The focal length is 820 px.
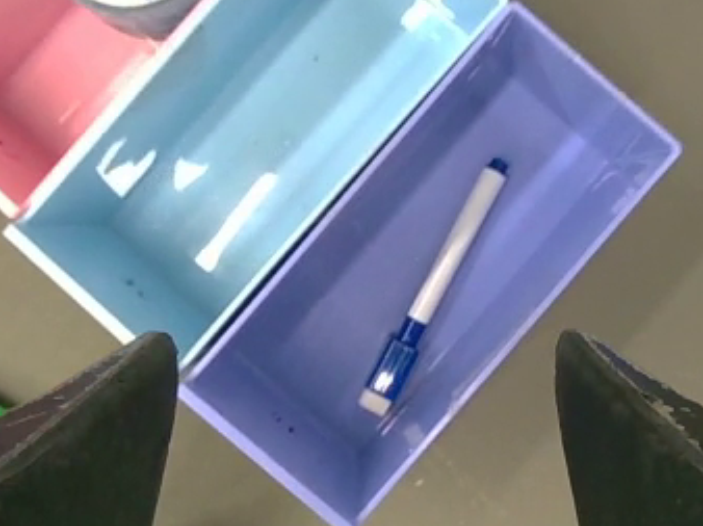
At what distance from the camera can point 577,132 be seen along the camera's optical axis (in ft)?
1.088

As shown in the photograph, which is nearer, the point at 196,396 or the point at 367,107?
the point at 196,396

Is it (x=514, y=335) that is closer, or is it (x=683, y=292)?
(x=514, y=335)

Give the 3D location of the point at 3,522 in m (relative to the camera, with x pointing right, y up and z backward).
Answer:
(-0.035, -0.026, -0.083)

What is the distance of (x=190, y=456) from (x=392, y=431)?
0.305 feet

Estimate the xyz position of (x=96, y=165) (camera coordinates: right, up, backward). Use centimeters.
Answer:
(-9.2, 3.5, -29.8)

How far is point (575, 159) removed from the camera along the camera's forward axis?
1.097 ft

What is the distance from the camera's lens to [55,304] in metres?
0.356

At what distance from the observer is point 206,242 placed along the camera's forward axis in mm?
346

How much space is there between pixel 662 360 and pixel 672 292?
2.9cm

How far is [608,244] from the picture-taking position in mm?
339

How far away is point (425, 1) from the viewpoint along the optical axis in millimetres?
337

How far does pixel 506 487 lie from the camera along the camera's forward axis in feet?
1.123

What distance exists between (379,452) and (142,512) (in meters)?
0.186

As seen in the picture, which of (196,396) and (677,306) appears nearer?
(196,396)

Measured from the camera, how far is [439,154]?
339mm

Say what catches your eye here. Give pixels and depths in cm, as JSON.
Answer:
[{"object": "white pen", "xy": [435, 287], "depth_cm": 32.9}]

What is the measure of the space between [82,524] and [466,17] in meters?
0.262
